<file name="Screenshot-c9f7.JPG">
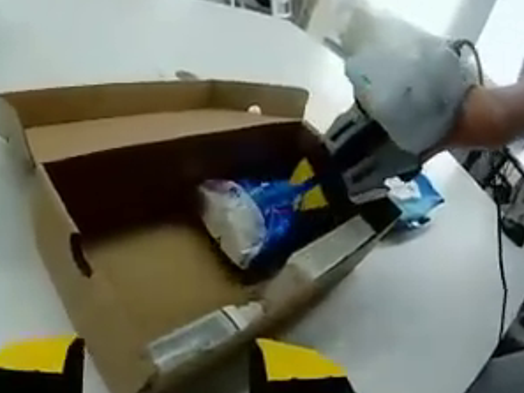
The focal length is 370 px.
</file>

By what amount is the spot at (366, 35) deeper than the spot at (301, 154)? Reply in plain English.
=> 144.2 inches more distance.
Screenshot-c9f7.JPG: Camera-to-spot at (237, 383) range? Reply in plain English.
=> It's about 9.9 inches away.
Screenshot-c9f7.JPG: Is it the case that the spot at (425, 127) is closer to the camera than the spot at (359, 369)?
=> Yes
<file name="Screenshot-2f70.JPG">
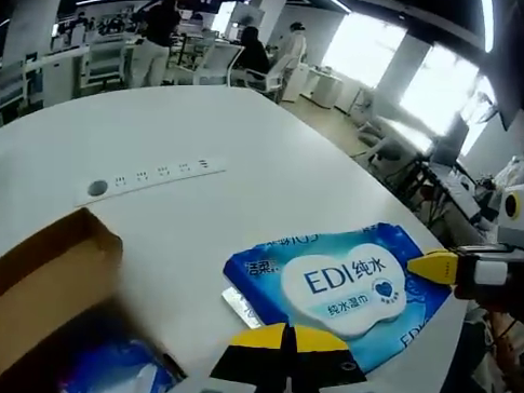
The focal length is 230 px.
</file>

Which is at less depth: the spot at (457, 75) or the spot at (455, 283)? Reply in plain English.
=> The spot at (455, 283) is closer.
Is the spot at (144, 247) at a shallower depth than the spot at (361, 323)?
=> No
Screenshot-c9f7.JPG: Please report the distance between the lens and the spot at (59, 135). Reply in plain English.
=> Around 11.0 inches.
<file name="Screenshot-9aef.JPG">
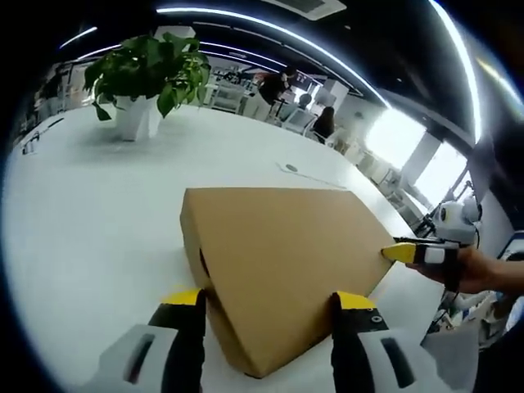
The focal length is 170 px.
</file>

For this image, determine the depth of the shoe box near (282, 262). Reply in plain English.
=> The depth is 4.6 inches.
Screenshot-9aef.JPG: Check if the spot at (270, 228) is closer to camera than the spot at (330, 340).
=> Yes
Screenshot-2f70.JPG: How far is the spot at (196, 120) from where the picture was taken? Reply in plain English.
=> Its depth is about 23.1 inches.
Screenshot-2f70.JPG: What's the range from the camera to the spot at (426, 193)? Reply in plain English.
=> Its depth is about 64.4 inches.
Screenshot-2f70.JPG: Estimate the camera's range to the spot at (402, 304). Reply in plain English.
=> It's roughly 5.2 inches from the lens.
